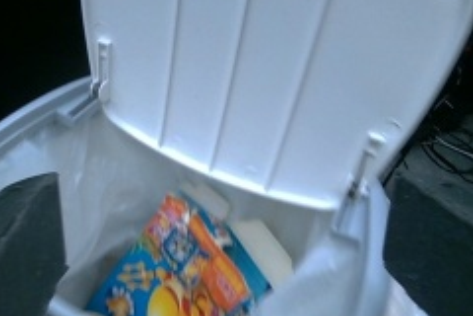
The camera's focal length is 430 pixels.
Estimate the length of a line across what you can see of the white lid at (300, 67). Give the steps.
Real size ≈ 17.5 cm
Edge pixels: (93, 67), (452, 67)
Size in the image = 452 − 93 = 359 px
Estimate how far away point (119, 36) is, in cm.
22.8
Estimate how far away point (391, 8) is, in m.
0.160
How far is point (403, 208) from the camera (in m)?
0.089
